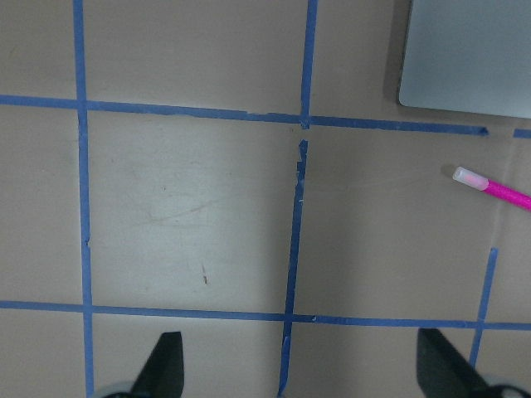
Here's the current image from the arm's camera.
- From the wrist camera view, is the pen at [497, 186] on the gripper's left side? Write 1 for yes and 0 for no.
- 0
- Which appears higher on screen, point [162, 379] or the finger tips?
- The finger tips.
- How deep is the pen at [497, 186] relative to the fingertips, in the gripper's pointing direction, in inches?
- About 11.3 inches.
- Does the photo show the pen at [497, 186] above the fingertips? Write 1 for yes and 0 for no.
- 1.
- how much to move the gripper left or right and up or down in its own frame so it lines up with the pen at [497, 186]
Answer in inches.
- Right 9.7 inches / up 1.6 inches.
